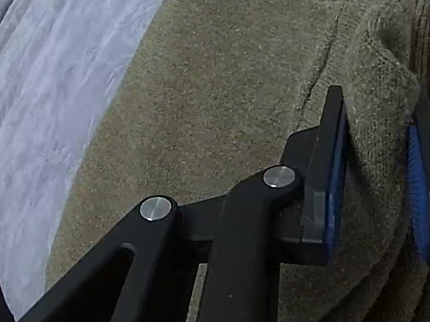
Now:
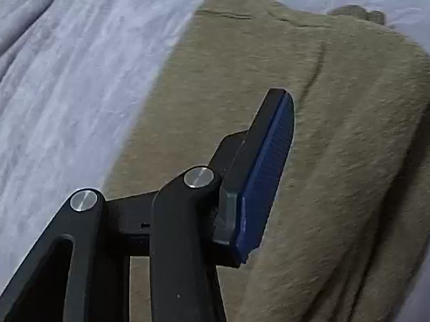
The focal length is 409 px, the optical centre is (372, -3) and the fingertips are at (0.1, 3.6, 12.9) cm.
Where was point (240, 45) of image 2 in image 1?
[242, 10]
